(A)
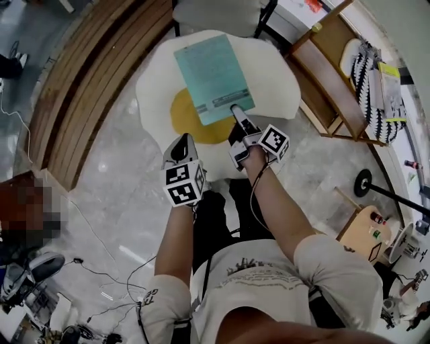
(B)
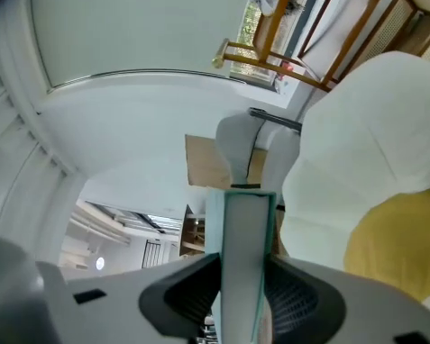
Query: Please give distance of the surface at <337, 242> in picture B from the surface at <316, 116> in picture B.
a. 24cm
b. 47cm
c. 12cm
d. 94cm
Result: b.
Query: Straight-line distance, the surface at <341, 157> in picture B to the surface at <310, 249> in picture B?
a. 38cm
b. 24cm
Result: a.
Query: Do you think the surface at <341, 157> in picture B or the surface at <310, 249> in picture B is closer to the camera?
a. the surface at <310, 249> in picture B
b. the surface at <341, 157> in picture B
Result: b.
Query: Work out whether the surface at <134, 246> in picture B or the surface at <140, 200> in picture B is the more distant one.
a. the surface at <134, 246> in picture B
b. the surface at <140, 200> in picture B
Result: a.
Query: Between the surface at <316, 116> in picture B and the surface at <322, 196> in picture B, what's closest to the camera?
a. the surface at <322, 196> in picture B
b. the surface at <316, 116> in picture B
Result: b.
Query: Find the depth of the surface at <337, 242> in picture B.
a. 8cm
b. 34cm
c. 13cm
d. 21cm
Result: b.
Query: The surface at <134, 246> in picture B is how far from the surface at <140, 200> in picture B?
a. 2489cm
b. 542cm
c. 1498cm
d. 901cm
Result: b.
